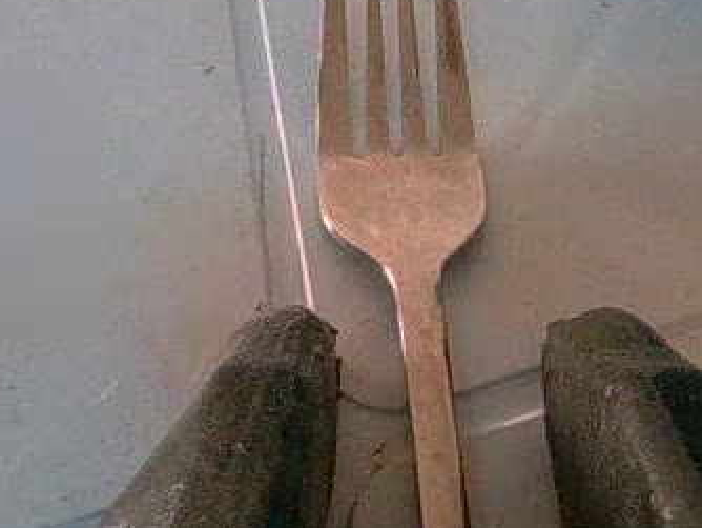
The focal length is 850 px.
the steel fork at 402,179 camera range	4.9 in
est. distance the spot at 434,43 to the steel fork at 402,179	1.0 in
d_depth(the spot at 434,43, the spot at 543,285)	1.0 in
range to the spot at 373,287	4.5 in
